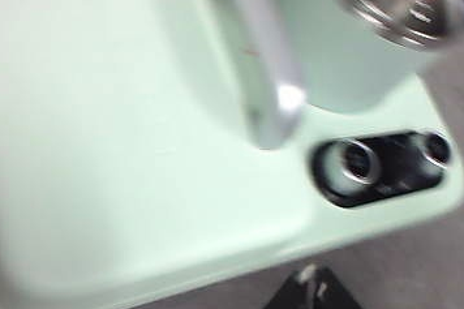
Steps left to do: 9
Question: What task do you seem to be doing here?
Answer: I seem to be working near a pale green object, but the exact task isn't clear.

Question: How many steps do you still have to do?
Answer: I have 9 steps left to do.

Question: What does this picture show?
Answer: It shows a blurry close view of a pale green object with a black oval panel and shiny metal parts, over a greyish surface.

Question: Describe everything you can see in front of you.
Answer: A pale mint-green object with a broad, smooth surface fills most of the blurry view, with a rounded upright part and a shiny metal piece near the top right. A black oval panel with two round, knob-like parts is set into it on the right. A greyish surface lies beyond its edge, and a dark pointed shape, probably part of my gripper, shows at the bottom.

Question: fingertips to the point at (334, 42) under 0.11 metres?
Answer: nope

